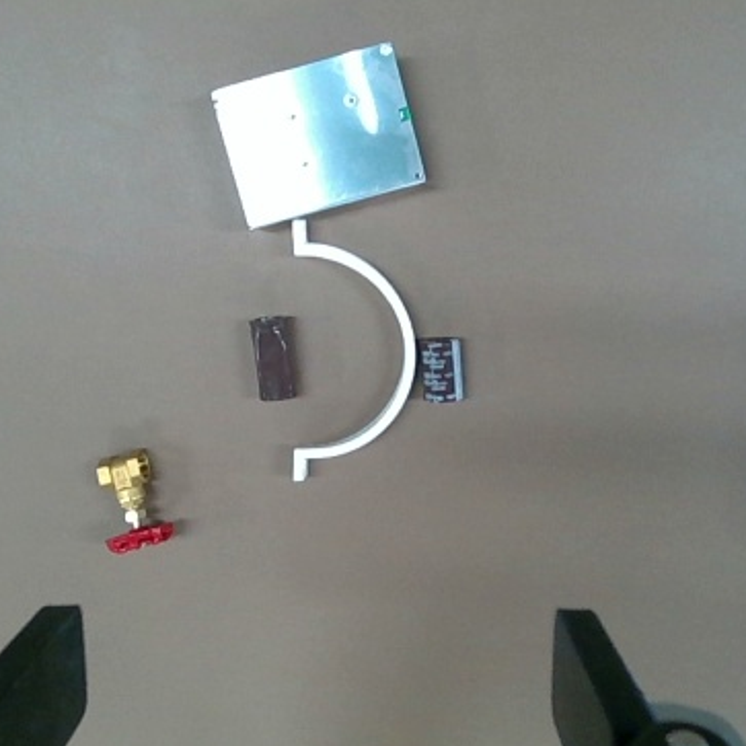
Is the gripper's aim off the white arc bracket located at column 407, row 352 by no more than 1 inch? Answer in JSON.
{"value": false}
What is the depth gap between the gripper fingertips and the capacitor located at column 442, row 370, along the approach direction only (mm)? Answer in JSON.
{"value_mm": 438}
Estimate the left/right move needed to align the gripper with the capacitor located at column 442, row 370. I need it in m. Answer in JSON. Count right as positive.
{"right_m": 0.065}
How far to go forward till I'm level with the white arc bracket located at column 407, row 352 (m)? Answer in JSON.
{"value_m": 0.435}
